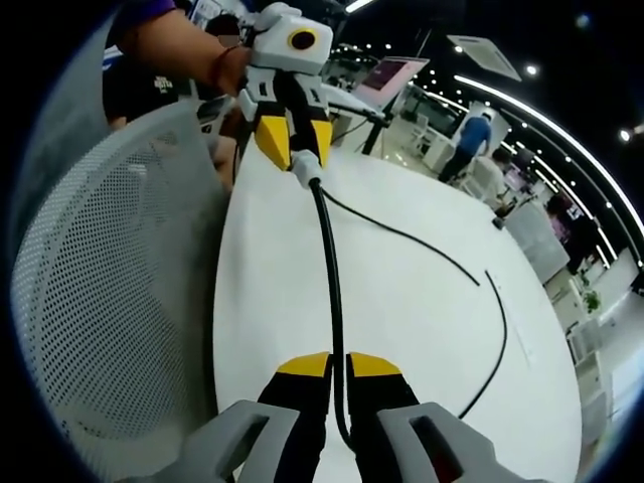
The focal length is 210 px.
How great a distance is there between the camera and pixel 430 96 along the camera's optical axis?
420.7 cm

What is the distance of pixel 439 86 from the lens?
3962 millimetres

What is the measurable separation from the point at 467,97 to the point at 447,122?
112.4 cm

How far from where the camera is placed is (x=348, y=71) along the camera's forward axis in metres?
4.037

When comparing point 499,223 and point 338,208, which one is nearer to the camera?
point 338,208

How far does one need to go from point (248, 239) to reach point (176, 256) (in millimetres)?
99

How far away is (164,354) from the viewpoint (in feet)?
0.432

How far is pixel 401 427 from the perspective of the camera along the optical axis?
44mm

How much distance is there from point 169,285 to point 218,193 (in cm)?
18.1

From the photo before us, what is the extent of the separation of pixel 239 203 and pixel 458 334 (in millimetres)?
405

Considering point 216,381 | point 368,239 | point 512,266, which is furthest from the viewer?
point 512,266

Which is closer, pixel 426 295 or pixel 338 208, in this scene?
pixel 426 295

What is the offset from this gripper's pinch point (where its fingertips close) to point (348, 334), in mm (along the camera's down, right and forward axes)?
(33, 15, 104)

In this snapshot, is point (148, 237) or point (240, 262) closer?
point (148, 237)

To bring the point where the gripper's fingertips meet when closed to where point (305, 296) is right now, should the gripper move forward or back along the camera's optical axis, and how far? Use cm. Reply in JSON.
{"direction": "forward", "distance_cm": 11.8}

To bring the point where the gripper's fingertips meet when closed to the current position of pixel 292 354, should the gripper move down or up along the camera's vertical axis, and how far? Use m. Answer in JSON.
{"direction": "down", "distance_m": 0.042}

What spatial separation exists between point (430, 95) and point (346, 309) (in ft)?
21.203

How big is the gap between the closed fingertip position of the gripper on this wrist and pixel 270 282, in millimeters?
139

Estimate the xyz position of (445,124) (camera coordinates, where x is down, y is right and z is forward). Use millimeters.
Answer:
(-3375, 3016, 4357)

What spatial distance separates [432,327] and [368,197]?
0.296 m

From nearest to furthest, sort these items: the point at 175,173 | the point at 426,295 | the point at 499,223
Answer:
the point at 175,173, the point at 426,295, the point at 499,223

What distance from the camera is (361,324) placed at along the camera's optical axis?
243 mm

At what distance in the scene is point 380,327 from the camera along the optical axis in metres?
0.250

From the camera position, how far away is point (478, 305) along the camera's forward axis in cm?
35.0

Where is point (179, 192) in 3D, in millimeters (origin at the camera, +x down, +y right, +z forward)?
(-70, -184, 203)

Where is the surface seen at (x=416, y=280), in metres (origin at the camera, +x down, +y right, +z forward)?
(0.048, 0.138, 0.330)

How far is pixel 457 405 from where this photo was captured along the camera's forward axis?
19.7 cm
